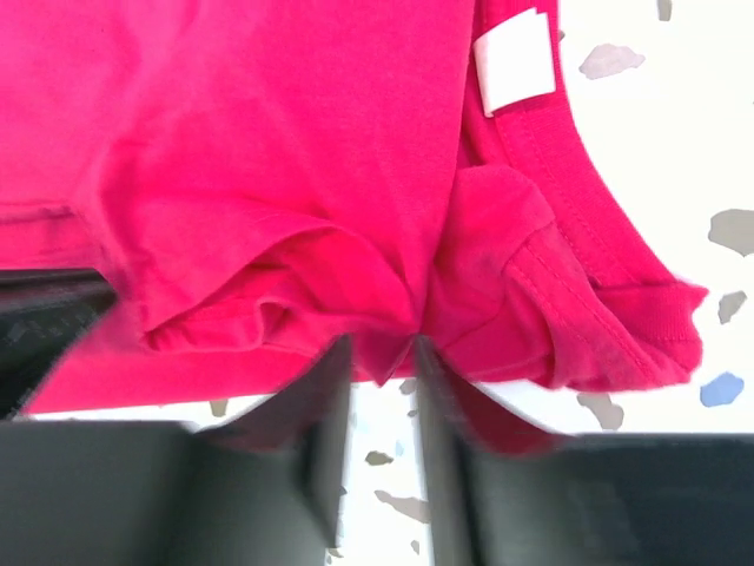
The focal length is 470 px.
**In a list sorted by decreasing x-coordinate, would an object exactly at the image centre come before or after the pink fabric @ (255, 164)?**
Before

**To find the pink fabric @ (255, 164) in a copy of this photo rotated 180 degrees, should you look on the right or left?**
Right

